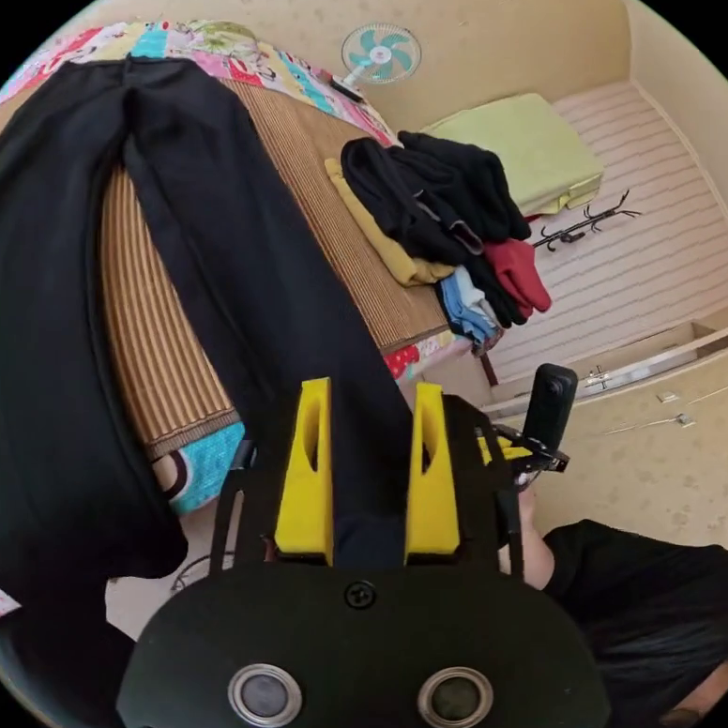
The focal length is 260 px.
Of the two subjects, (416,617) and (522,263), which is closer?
(416,617)

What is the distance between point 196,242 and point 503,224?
716mm

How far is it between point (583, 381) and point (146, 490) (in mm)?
2127

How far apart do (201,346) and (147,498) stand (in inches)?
6.62

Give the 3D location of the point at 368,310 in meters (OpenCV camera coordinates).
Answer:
(0.008, -0.103, 0.500)

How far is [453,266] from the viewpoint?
2.201 feet

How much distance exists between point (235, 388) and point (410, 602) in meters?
0.28

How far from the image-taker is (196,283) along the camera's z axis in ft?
0.90

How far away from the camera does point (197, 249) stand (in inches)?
11.20

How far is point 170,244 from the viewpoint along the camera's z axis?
263 millimetres

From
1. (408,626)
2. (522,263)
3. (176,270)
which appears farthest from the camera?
(522,263)

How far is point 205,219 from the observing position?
0.28m

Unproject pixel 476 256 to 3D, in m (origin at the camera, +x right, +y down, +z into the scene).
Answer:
(0.308, -0.305, 0.668)

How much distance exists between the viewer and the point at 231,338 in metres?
0.29

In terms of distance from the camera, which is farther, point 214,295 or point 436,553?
point 214,295

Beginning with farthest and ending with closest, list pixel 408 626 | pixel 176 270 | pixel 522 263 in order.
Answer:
pixel 522 263 > pixel 176 270 > pixel 408 626

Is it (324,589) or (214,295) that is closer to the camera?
(324,589)

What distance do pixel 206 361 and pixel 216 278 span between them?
0.10 metres

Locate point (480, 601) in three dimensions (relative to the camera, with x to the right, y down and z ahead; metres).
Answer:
(0.025, 0.050, 0.038)

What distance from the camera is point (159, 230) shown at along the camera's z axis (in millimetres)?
256

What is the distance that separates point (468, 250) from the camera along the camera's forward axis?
2.133 ft

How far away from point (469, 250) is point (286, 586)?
2.496ft

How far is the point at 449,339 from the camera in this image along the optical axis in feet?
2.40
